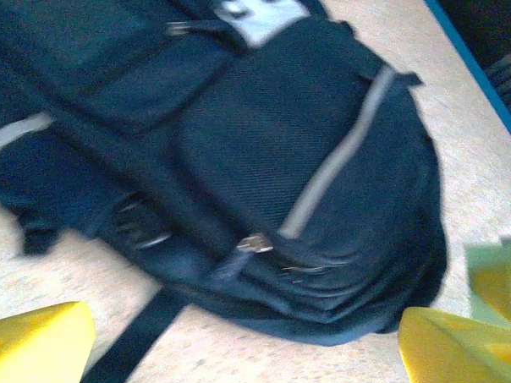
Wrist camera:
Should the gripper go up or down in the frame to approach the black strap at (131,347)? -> Down
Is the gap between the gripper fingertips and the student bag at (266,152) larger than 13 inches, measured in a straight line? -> No
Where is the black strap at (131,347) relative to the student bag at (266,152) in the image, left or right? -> Left
